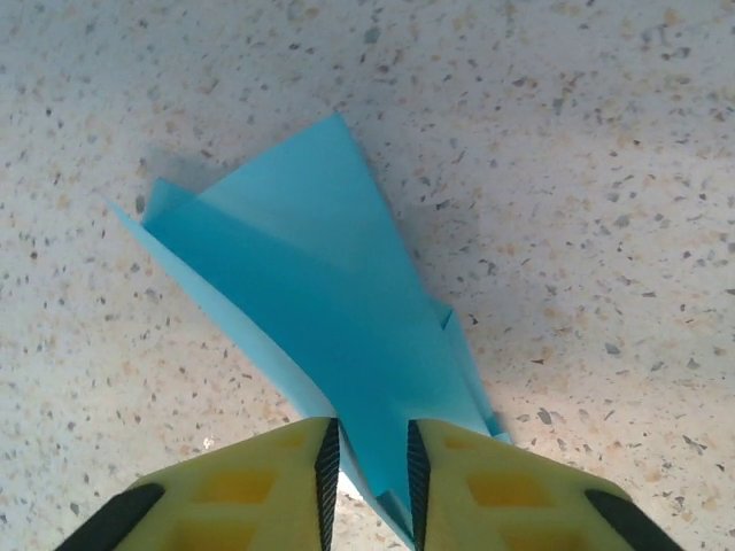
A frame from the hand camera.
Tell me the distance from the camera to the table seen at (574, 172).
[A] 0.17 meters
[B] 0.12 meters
B
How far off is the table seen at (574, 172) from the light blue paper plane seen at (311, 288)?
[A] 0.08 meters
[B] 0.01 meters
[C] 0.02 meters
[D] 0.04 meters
A
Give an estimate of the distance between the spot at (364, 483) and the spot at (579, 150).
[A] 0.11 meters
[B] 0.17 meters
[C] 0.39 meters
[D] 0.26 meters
A
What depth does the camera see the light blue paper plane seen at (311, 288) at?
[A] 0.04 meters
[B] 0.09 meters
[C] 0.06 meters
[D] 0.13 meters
D
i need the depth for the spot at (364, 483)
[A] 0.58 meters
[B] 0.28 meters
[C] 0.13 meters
C
